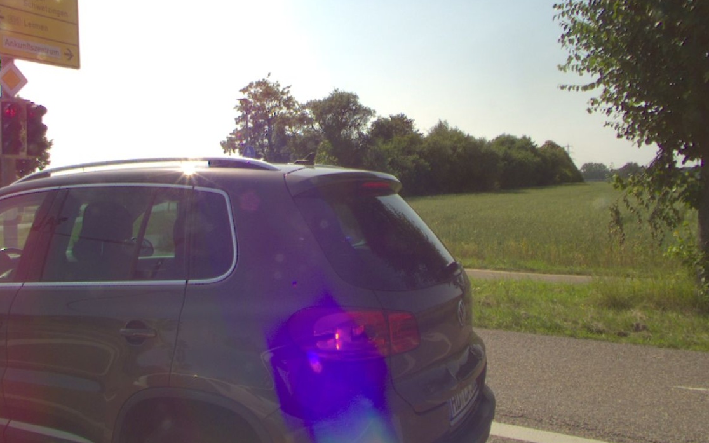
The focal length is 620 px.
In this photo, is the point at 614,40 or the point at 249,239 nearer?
the point at 249,239

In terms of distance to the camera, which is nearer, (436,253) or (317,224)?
(317,224)

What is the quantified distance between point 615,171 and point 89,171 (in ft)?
26.0

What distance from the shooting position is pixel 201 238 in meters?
2.47

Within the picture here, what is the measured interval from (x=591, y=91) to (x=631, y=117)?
2.91ft

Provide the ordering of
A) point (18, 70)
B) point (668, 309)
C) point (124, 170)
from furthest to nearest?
point (18, 70) > point (668, 309) > point (124, 170)

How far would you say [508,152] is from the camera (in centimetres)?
8228

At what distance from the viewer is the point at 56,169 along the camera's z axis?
2.99 meters

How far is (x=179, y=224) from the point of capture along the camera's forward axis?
2.30 m

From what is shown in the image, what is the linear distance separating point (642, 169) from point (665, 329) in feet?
7.79

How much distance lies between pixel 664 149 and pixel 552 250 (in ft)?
22.2

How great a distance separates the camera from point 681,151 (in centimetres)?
912

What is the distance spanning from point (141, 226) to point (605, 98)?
8019mm

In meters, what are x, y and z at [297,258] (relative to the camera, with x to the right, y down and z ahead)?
(-0.22, 0.13, 2.31)

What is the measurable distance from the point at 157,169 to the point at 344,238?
0.98 m

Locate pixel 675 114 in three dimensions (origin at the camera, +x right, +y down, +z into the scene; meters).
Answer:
(4.13, -1.36, 8.90)

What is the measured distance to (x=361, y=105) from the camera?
49833 mm

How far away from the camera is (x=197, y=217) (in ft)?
8.14

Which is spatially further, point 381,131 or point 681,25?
point 381,131

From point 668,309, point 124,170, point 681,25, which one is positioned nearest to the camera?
point 124,170

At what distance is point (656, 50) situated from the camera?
8631 mm

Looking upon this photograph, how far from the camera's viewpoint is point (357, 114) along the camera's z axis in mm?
48160

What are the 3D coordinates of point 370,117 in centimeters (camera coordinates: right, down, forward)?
(105, -809, 5116)
